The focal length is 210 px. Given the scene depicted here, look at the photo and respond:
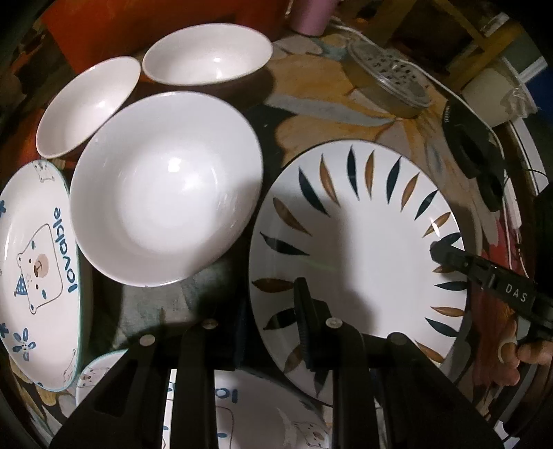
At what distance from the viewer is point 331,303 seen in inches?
5.48

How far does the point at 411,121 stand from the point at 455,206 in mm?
131

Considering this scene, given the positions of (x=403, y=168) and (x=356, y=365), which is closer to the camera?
(x=356, y=365)

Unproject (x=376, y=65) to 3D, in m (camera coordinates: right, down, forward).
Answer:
(0.125, -0.203, 0.182)

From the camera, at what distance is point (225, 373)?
11.5 cm

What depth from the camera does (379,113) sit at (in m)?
0.208

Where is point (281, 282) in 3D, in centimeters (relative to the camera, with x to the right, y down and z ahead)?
(0.4, 3.1, 12.3)

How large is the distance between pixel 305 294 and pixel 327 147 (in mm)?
102

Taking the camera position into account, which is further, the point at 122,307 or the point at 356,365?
the point at 122,307

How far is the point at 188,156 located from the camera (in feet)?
0.406

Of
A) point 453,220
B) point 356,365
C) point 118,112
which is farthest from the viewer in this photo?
point 453,220

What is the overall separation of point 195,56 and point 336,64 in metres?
0.186

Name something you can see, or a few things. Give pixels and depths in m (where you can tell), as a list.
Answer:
- perforated metal lid (388, 80): 0.177 m
- pink cup (312, 15)
- leaf-patterned plate (359, 241): 0.156 m
- large white bowl (166, 188): 0.125 m
- bench (473, 56)

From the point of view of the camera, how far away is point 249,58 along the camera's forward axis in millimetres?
139

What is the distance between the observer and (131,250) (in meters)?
0.099

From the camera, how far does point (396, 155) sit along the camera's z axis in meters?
0.154

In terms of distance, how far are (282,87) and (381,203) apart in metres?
0.150

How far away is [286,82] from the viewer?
7.31 inches
